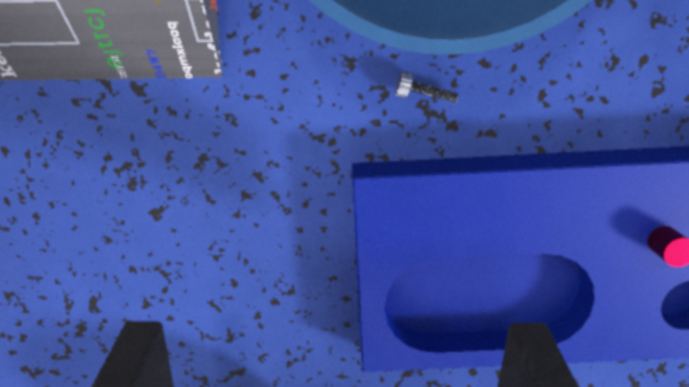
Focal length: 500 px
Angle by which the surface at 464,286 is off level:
0 degrees
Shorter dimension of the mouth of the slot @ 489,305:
3cm
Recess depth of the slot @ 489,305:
1cm
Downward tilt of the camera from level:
68 degrees
